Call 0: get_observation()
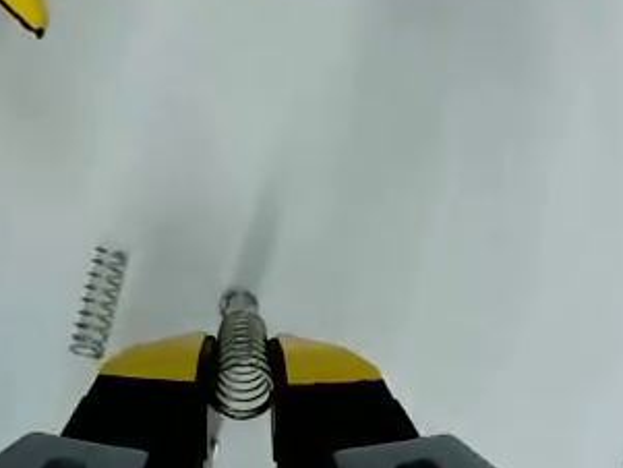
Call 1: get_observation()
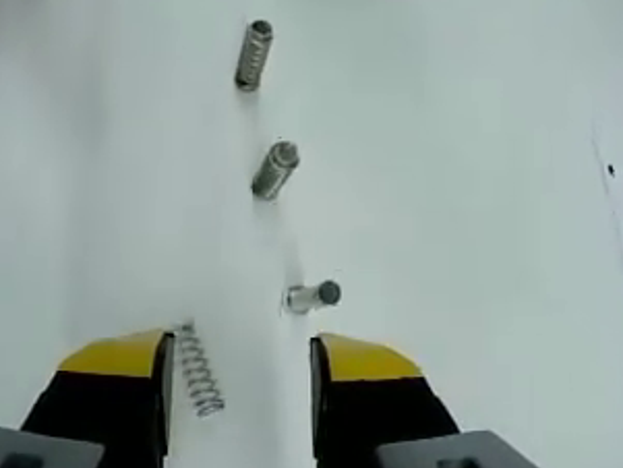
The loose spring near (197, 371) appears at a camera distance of 225 mm.
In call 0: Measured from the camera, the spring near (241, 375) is 106 mm away.
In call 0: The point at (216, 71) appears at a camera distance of 197 mm.
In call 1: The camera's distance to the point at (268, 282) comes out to 247 mm.
